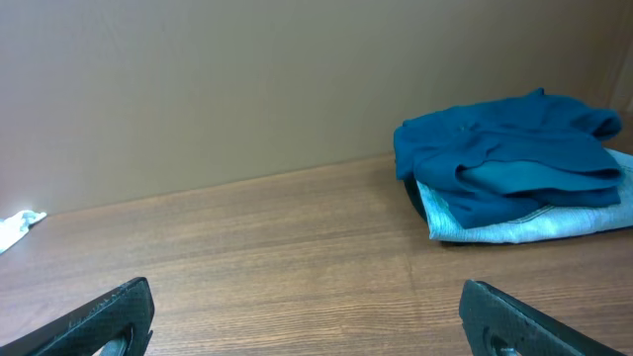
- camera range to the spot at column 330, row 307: 0.328 m
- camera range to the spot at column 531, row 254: 0.333 m
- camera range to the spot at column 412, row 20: 0.503 m
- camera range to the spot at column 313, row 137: 0.608 m
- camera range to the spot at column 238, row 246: 0.456 m
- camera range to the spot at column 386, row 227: 0.424 m
